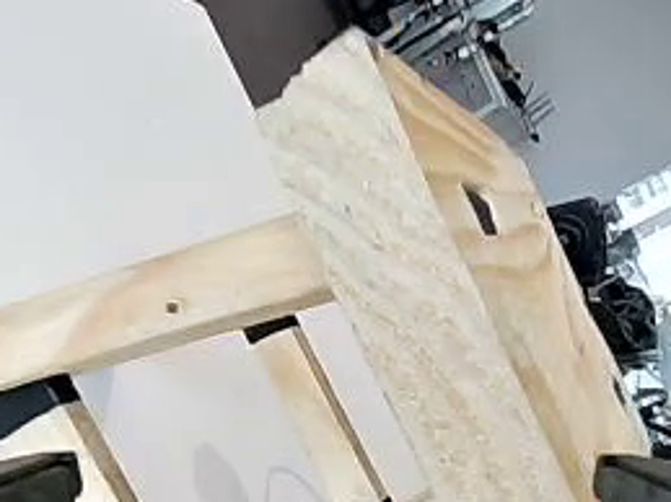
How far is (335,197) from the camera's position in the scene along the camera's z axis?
13.3 cm

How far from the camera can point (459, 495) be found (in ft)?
0.432

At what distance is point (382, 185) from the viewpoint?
0.131m

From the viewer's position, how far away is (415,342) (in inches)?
5.37

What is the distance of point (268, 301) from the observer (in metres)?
0.159

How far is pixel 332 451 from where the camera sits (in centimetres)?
31.8

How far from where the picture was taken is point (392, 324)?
13.7cm

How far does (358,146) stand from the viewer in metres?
0.132

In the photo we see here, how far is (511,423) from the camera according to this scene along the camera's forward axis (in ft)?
0.428
